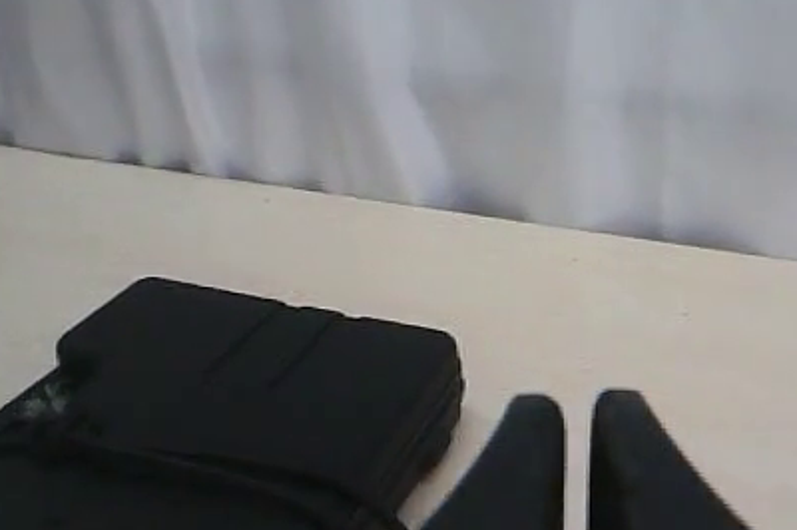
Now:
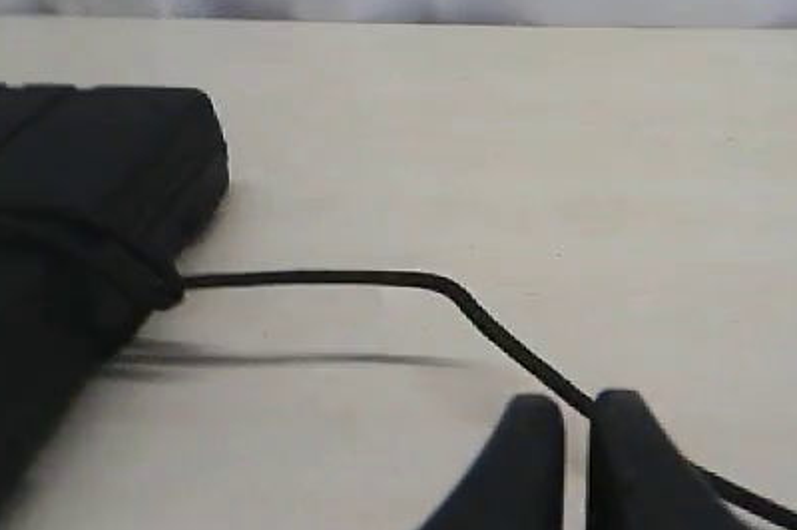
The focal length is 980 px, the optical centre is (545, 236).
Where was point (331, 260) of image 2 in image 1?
hidden
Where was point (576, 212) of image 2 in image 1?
[789, 497]
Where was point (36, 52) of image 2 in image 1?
[303, 232]
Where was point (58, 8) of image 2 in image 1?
[326, 187]
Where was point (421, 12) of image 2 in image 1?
[649, 227]
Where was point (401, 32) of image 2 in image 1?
[626, 244]
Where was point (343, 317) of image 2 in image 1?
out of view
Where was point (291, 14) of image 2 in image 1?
[528, 215]
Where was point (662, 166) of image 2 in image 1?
out of view
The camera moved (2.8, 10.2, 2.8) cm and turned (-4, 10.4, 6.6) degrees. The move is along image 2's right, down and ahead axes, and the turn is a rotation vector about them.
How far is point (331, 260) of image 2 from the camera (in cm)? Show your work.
Match in image 1: hidden, so can't triangulate
Depth ≈ 48.3 cm
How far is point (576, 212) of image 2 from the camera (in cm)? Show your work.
Match in image 1: (789, 497)
Lens distortion: small
Without the rotation = (789, 497) rotated by (4, -10.4, -6.6) degrees = (627, 400)
Shift in y = 400 - 212 = 188 px
Pixels from centre = 400 - 236 = 164 px
Depth = (focal length * move down - pixels from centre * move ahead) / shift = (980 * 10.2 - 164 * 2.8) / 188 = (9996 - 459.2) / 188 = 9536.8 / 188 = 50.7 cm
